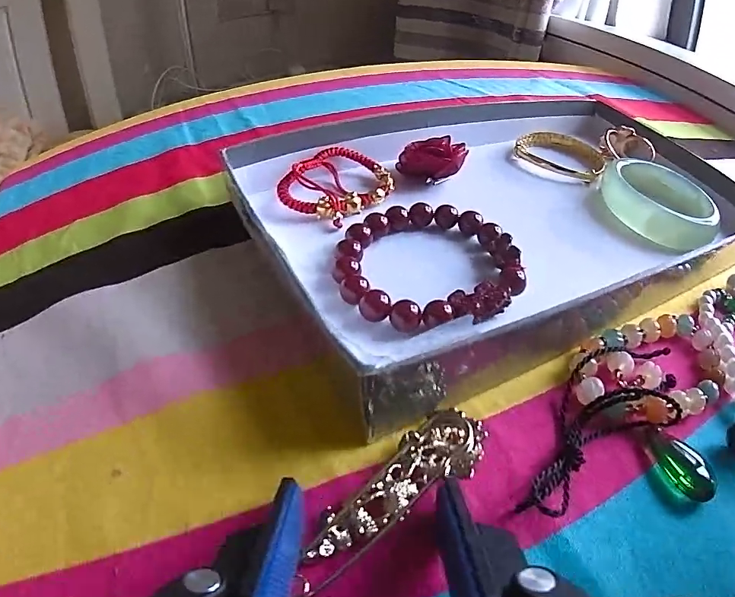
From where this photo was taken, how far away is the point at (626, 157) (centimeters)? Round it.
29 cm

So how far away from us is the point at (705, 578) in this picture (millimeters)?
95 mm

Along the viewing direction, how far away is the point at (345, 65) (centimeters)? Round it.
110 cm

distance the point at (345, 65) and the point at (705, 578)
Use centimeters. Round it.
123 cm

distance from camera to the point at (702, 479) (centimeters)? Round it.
12 cm

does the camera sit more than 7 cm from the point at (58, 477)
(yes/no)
Yes

